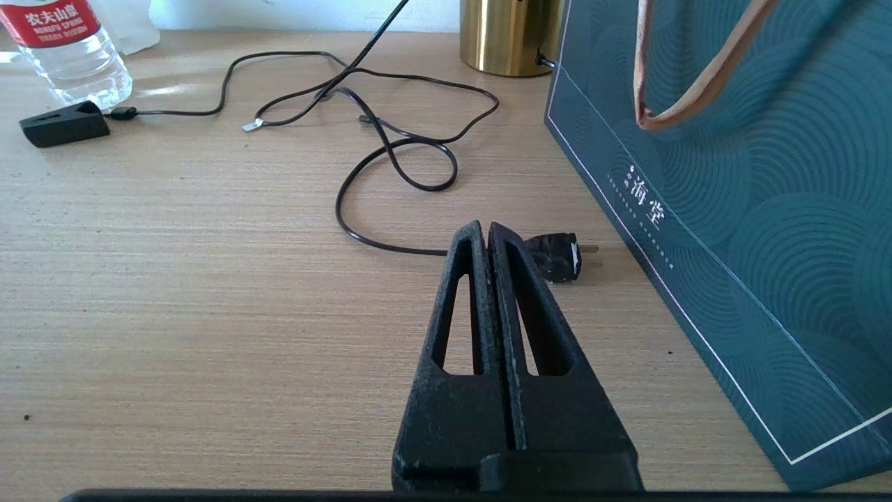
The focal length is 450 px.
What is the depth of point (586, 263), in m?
0.30
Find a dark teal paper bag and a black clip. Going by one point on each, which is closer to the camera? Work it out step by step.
Dark teal paper bag: at (744, 194), depth: about 20.0 cm
Black clip: at (72, 124), depth: about 38.3 cm
Depths: 20.0 < 38.3
Answer: dark teal paper bag
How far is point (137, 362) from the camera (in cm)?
25.1
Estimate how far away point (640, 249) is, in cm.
29.3
